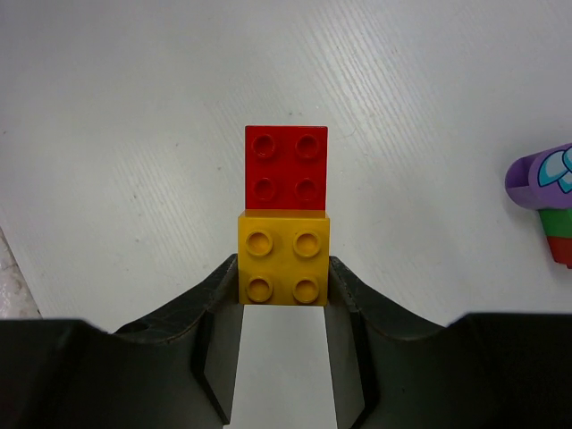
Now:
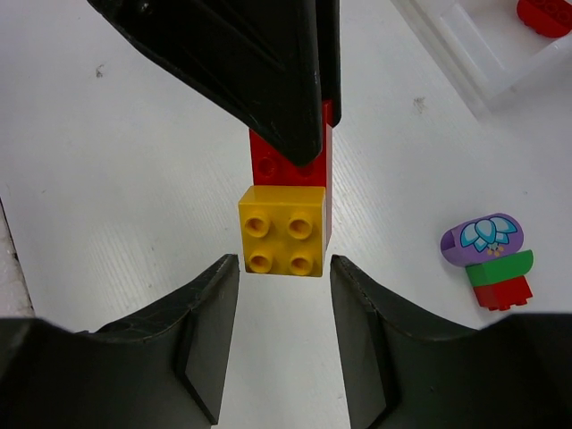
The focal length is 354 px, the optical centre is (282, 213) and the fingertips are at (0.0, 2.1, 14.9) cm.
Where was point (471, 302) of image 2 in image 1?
[542, 256]
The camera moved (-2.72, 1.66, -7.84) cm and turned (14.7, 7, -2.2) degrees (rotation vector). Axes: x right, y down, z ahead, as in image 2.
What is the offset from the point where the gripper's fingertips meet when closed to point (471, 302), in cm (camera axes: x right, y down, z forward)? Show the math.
Same point in image 1: (542, 256)
Lens distortion: small
Without the rotation = (542, 256) rotated by (-14.7, -7, 2.2) degrees = (492, 355)
Parallax in y = 355 - 302 = 53 px
Pixels from centre = 355 - 213 = 142 px
Depth = (focal length * move down - pixels from centre * move ahead) / parallax = (354 * 1.66 - 142 * (-7.84)) / 53 = (587.64 - (-1113.28)) / 53 = 1700.92 / 53 = 32.1 cm
Right of the camera ≈ 17.3 cm
Down from the camera ≈ 8.2 cm
Offset = (right, down, depth) - fingertips = (17.3, 8.2, 32.1) - (0.0, 2.1, 14.9) = (17.3, 6.1, 17.2) cm
Between the fingers? no
